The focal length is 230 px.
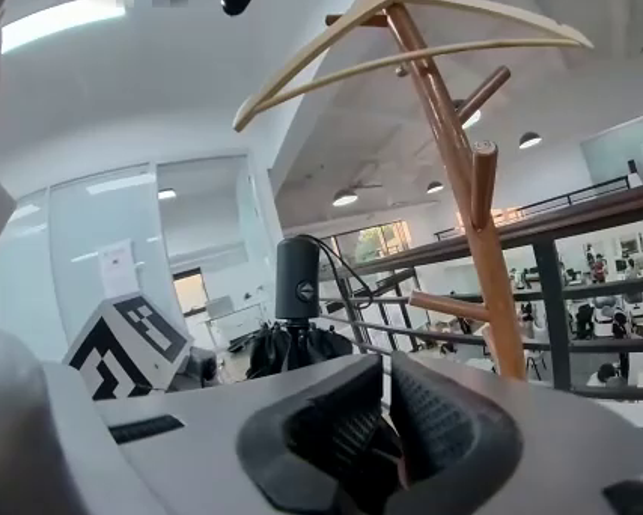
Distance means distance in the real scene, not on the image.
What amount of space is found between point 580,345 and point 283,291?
2.601 feet

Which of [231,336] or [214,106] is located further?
[231,336]

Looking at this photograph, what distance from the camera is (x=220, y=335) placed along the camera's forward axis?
12.717ft

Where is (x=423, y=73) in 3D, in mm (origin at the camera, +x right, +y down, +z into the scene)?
(104, -211, 194)

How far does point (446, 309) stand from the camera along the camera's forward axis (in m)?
0.212

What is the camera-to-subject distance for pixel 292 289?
17.5 cm

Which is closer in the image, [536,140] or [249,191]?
[249,191]

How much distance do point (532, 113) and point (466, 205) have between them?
5.778m

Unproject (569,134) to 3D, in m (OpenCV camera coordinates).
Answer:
(5.041, -2.619, 2.547)

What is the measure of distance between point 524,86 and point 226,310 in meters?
7.072

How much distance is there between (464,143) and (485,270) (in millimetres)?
136

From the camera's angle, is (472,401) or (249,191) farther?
(249,191)

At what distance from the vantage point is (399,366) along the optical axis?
3.57 inches

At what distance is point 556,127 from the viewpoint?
8.781ft

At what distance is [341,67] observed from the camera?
1184 millimetres

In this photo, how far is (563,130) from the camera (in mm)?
2587

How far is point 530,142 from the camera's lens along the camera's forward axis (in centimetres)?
317.6

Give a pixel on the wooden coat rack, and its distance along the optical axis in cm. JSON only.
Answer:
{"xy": [452, 176], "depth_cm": 20.1}
